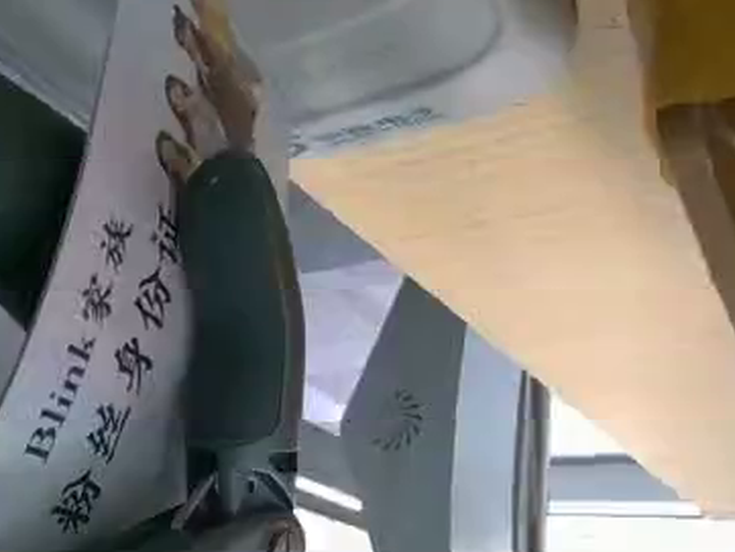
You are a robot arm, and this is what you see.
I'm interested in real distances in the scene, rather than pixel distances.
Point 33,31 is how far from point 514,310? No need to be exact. About 193 millimeters.
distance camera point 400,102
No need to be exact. About 152 millimeters.
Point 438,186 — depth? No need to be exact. About 229 millimeters.
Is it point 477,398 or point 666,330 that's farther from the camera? Point 477,398.
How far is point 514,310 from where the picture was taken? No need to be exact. About 297 millimeters.
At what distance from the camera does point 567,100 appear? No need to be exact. About 196 millimeters.
